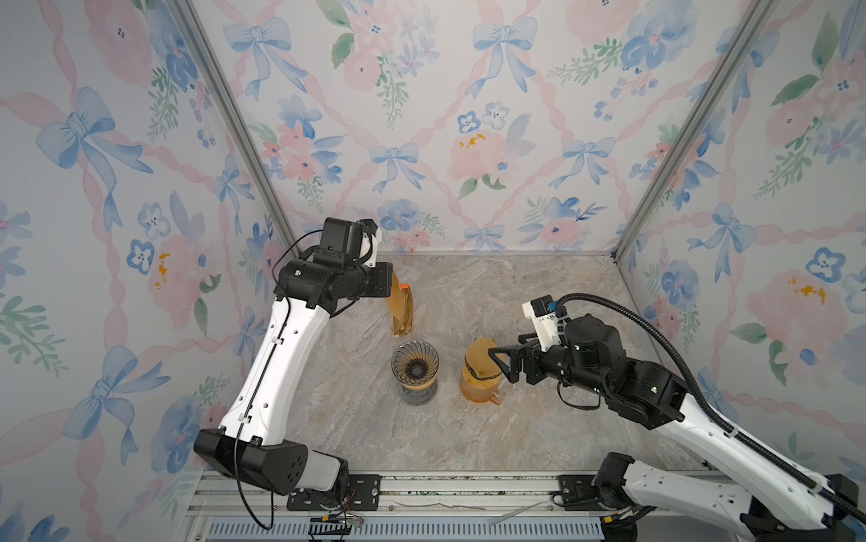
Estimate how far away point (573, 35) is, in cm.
78.1
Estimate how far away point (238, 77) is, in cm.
82.8
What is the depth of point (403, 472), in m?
0.787
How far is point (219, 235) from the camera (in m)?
0.856
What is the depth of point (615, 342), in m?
0.476
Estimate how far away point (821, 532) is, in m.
0.388
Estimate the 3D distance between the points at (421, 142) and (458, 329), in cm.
56.1
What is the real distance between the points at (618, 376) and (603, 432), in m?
0.449
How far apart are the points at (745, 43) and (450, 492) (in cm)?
120.8
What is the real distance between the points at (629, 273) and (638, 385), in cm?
90.6
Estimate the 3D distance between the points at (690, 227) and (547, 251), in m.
0.453
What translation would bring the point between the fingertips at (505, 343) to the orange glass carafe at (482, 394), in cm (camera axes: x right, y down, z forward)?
-1.7, 17.4, 22.6
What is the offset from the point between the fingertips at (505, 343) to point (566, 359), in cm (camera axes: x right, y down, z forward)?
7.5, 0.5, -12.5
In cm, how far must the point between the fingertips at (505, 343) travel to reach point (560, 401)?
15.0
